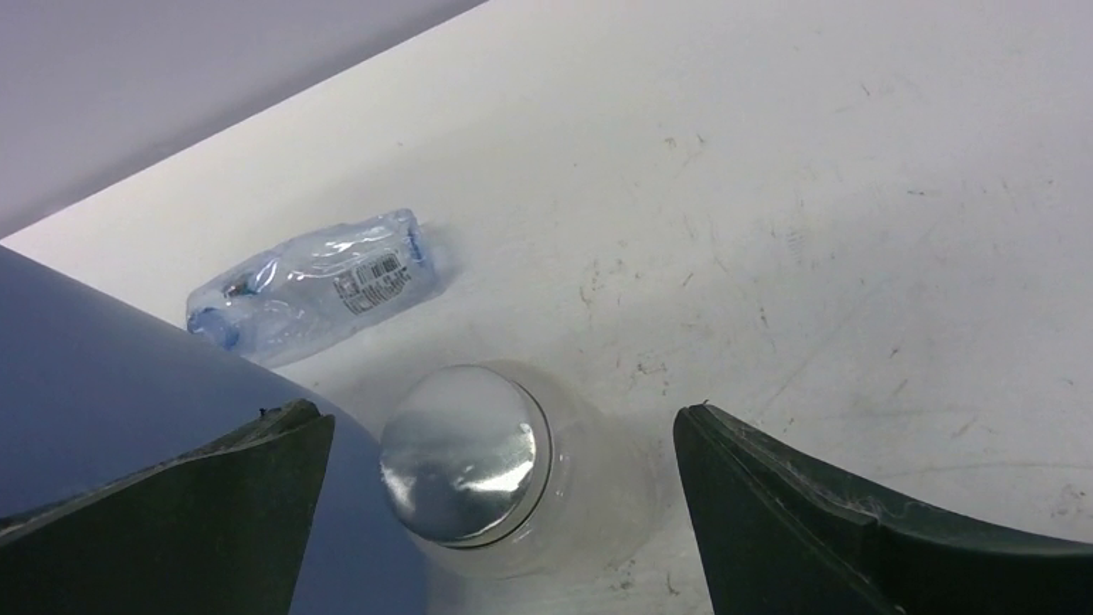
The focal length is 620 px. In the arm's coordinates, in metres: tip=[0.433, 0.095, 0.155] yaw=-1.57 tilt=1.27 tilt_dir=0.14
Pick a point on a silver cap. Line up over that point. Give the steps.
Silver cap: at (464, 455)
Spot straight below the gripper: (541, 437)
Gap right in the picture ≈ -0.023 m
Gap up in the picture ≈ -0.004 m
Picture right, in the arm's axes = (cos(yaw), sin(yaw)) = (cos(-1.57), sin(-1.57)) = (0.001, -1.000)
Picture up, in the arm's axes = (-sin(yaw), cos(yaw)) = (1.000, 0.001)
Move = gap right × picture right + gap up × picture up = -0.023 × (0.001, -1.000) + (-0.004) × (1.000, 0.001) = (-0.004, 0.023) m
New position = tip + move = (0.433, 0.095) + (-0.004, 0.023) = (0.429, 0.118) m
Distance to move = √((-0.004)² + 0.023²) = 0.023 m
Lined up before moving (within 0.02 m)? 0.023 ≥ 0.02, so no
